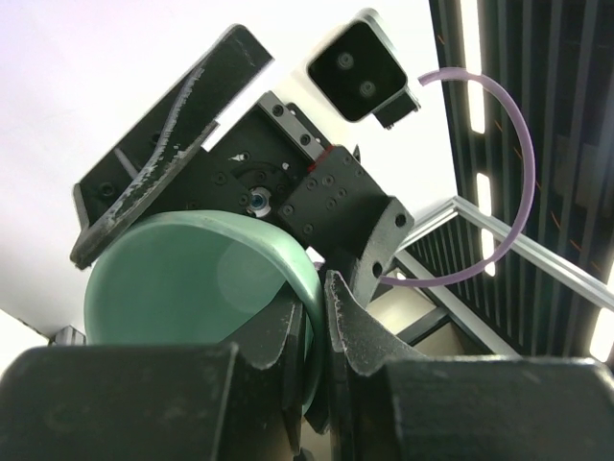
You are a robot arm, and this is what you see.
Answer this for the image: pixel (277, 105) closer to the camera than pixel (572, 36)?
Yes

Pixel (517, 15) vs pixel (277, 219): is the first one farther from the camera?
Yes

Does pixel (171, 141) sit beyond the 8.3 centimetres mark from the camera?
Yes

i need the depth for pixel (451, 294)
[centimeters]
451 centimetres

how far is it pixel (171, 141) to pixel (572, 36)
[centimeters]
221 centimetres

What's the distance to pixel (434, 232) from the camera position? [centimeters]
431 centimetres

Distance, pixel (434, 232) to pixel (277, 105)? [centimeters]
436 centimetres

